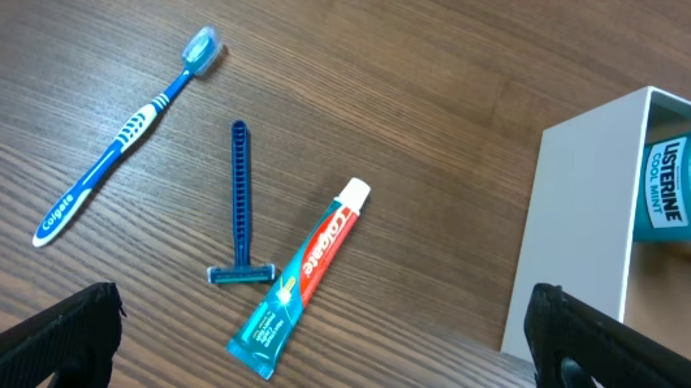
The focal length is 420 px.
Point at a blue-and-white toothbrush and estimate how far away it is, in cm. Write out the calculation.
Location: (202, 50)
Opposite edges: (39, 246), (217, 33)
Span in the image = sqrt((217 - 39)^2 + (246 - 33)^2) = 278 px
True span ≈ 18.6 cm
Depth = focal length * true span / span in the image = 420 * 18.6 / 278 = 28.1 cm
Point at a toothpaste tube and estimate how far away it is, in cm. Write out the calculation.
Location: (260, 340)
Opposite edges: (246, 363), (361, 207)
Span in the image = sqrt((361 - 246)^2 + (363 - 207)^2) = 194 px
True span ≈ 12.7 cm
Depth = focal length * true span / span in the image = 420 * 12.7 / 194 = 27.5 cm
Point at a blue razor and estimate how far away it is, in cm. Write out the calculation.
Location: (245, 272)
Opposite edges: (241, 121), (241, 281)
Span in the image = 281 - 121 = 160 px
True span ≈ 11.3 cm
Depth = focal length * true span / span in the image = 420 * 11.3 / 160 = 29.7 cm
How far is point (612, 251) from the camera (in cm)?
24.2
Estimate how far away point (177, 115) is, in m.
0.311
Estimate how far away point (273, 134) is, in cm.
32.0
